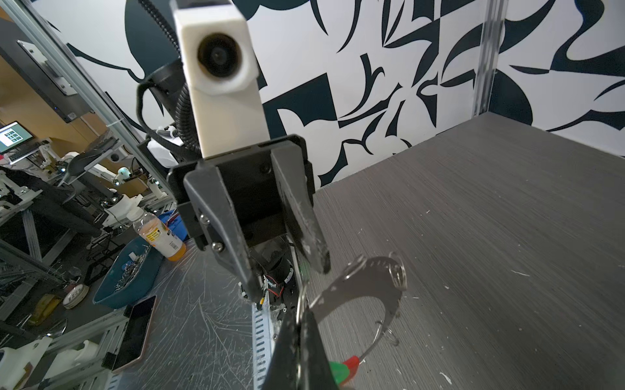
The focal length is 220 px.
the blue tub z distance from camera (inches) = 23.9
